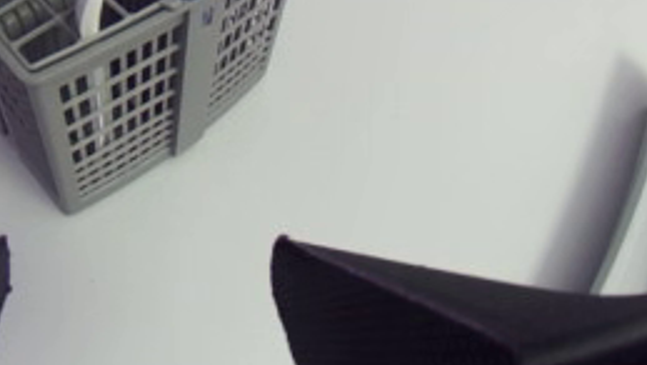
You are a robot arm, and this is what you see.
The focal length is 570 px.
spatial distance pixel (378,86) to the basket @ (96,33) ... 20.8 cm
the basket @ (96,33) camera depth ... 17.5 cm
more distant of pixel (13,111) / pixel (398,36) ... pixel (398,36)
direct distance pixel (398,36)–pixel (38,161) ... 25.0 cm
